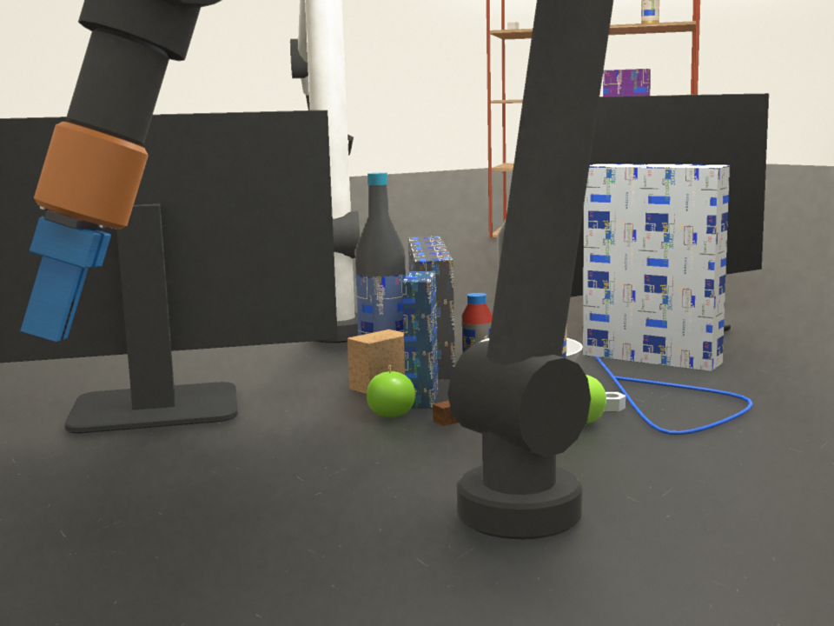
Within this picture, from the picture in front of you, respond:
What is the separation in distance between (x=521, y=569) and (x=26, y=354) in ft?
2.540

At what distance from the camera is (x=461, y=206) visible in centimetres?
413.7

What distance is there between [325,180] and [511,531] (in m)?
0.611

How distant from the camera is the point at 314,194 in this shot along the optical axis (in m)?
1.347

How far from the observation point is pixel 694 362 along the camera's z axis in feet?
4.894

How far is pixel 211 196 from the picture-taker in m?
1.320

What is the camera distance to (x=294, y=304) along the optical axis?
1.370 m

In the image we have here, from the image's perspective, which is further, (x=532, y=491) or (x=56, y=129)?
(x=532, y=491)

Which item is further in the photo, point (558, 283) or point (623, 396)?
point (623, 396)

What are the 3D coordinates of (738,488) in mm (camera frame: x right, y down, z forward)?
(331, 181, 1028)

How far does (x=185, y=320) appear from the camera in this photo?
4.411 ft

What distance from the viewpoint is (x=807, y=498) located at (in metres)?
0.996

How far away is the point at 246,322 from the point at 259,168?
0.211 m

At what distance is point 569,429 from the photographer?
3.043ft

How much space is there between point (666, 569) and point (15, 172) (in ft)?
3.037

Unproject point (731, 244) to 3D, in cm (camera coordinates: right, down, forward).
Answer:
(57.7, -12.5, 182.6)

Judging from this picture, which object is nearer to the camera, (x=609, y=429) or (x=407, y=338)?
(x=609, y=429)
